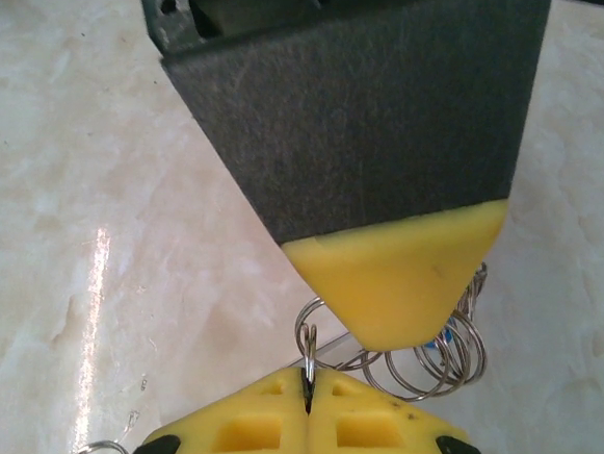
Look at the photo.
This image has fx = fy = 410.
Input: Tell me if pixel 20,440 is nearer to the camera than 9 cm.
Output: nope
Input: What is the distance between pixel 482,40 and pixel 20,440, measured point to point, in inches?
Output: approximately 9.7 in
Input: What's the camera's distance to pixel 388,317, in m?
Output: approximately 0.075 m
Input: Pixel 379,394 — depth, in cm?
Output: approximately 7.7 cm
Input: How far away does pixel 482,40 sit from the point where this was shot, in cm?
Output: approximately 5.4 cm
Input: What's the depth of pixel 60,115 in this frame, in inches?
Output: approximately 10.6 in
